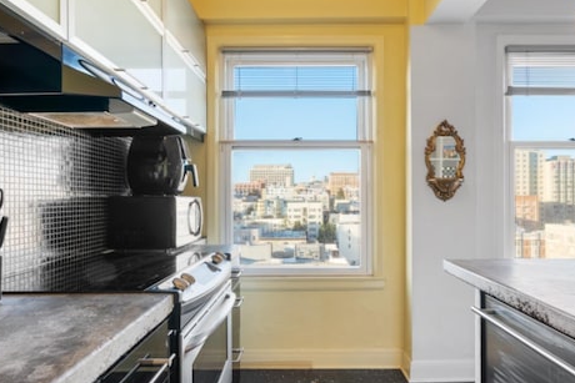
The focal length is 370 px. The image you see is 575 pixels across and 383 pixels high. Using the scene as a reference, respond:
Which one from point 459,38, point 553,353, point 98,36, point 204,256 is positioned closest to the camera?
point 553,353

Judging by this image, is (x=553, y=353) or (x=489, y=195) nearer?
(x=553, y=353)

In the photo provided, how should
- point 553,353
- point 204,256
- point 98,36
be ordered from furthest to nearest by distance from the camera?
point 204,256, point 98,36, point 553,353

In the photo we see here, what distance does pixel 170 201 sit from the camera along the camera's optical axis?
6.27 ft

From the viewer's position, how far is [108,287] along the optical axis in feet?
3.79

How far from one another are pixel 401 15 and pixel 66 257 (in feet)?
7.87

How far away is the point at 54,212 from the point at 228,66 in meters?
1.56

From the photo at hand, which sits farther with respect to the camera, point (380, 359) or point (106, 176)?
point (380, 359)

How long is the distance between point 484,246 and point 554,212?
575 millimetres

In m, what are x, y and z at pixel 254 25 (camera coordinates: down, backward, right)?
(-1.15, -2.63, -0.22)

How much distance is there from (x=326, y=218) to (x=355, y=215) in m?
0.21

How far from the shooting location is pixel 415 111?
2.40 m

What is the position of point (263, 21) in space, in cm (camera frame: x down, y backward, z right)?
(-116, -258, -16)

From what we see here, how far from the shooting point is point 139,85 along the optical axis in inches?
62.5

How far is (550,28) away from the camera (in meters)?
2.55

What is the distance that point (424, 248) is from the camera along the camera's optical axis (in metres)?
2.37

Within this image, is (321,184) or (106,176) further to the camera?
(321,184)

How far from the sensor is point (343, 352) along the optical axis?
254 centimetres

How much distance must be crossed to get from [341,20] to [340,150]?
0.87 meters

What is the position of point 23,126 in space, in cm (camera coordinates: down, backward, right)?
(-25, -148, -101)

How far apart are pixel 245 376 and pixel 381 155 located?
1749 mm

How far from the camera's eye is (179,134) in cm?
204

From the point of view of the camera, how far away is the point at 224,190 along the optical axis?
2.67m
